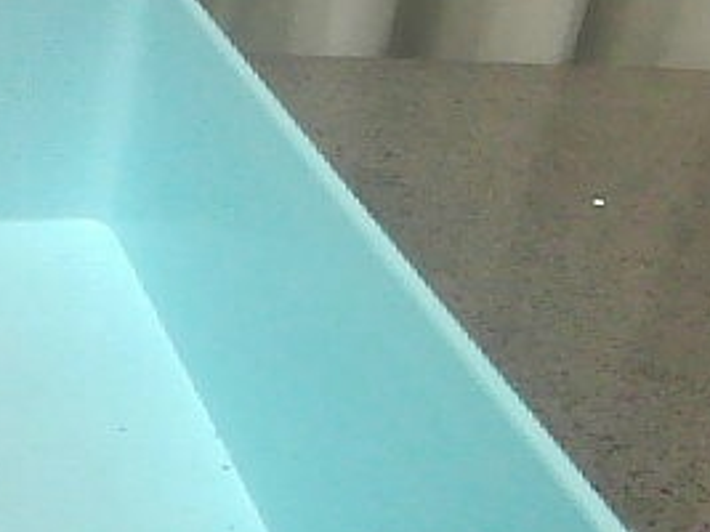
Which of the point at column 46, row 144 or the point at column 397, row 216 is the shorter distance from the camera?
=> the point at column 46, row 144
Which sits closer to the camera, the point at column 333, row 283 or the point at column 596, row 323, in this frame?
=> the point at column 333, row 283
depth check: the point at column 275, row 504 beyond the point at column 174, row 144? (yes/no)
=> no
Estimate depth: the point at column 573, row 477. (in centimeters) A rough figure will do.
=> 24 cm
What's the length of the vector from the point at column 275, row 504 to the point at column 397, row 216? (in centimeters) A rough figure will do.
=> 22 cm
